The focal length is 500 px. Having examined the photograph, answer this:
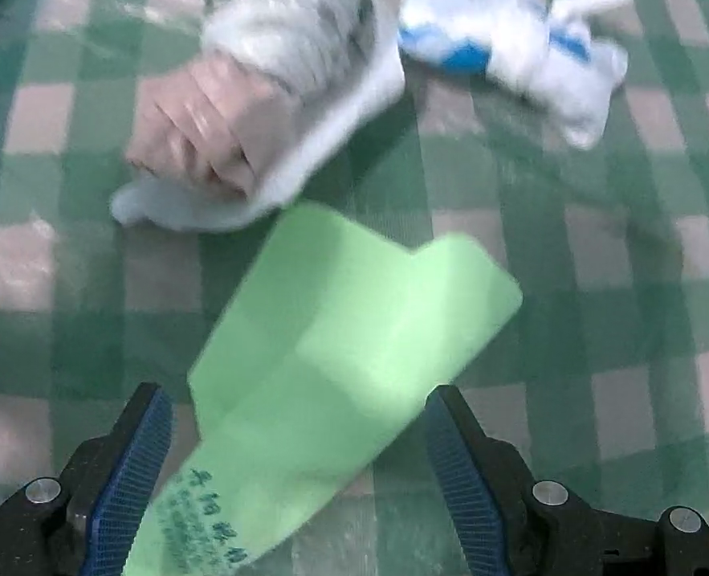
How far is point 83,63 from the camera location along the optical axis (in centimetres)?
18.6

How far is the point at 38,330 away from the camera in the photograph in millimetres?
163

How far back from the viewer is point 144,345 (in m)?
0.172

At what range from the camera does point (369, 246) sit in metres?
0.189

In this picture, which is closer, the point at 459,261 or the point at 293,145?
the point at 293,145

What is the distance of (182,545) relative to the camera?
137 mm

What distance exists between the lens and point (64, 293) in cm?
16.8

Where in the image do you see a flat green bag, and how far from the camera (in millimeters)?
(344, 361), 177 millimeters

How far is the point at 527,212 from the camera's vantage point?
0.197 m

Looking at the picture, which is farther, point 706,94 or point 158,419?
point 706,94

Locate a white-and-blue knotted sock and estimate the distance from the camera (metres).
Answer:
(521, 44), 0.167 metres

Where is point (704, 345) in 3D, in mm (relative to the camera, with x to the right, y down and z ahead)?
(163, 28, 186)

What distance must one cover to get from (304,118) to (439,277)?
0.078 metres

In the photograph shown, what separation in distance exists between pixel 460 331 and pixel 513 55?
10.8 cm

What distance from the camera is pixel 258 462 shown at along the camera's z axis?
153 mm

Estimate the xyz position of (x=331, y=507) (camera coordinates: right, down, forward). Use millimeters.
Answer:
(-7, 79, 165)

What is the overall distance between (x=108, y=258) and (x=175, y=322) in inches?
1.46

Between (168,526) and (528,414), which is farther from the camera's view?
(528,414)

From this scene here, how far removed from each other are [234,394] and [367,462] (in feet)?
0.176
